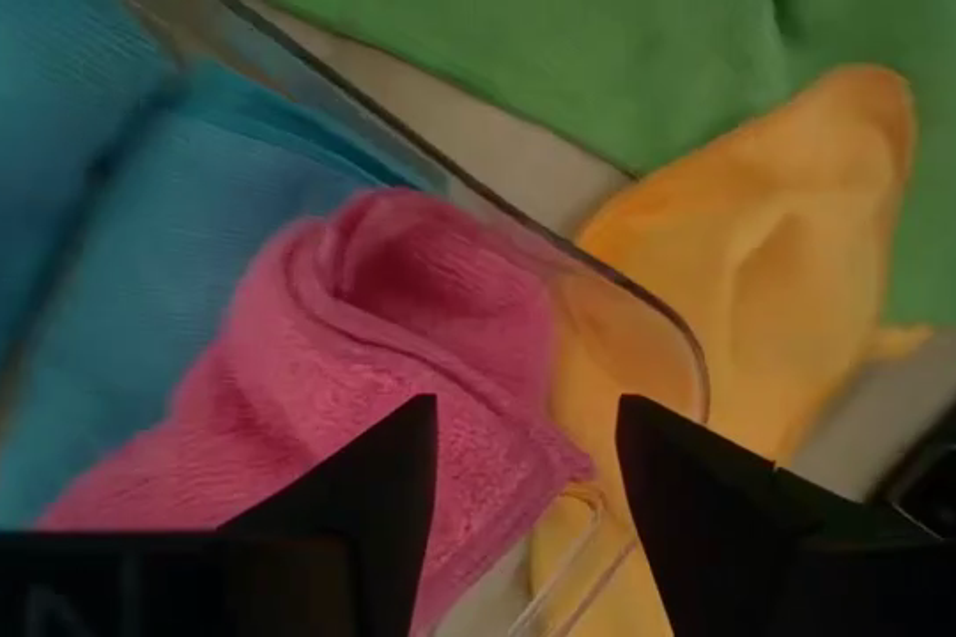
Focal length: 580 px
Looking from the gripper camera, is the pink towel at (386, 310) or the green towel at (639, 73) the one farther from the fingertips?
Answer: the green towel
Does a forward move of 2 cm leave the gripper's fingertips short of the blue towel at (73, 59)? (Y/N)
Answer: Y
What's the sideways direction that gets the gripper in line with the blue towel at (73, 59)?
Answer: left
